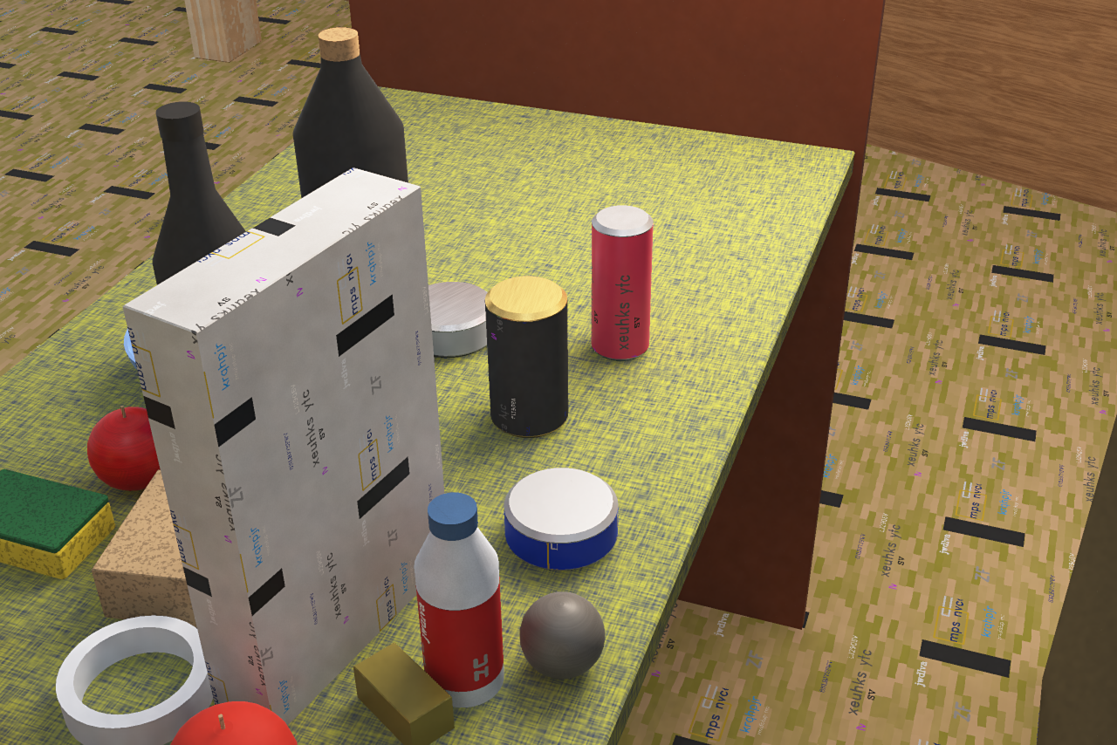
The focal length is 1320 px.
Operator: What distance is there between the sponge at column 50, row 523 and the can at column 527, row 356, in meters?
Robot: 0.378
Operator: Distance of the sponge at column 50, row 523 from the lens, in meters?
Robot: 0.967
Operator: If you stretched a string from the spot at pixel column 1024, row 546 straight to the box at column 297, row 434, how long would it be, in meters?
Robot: 1.664
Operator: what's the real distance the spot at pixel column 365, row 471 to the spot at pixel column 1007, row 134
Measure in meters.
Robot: 2.692
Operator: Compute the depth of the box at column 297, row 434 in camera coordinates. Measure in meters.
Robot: 0.767
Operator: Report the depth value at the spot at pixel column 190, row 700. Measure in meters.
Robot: 0.840
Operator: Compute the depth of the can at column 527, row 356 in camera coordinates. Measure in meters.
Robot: 1.049
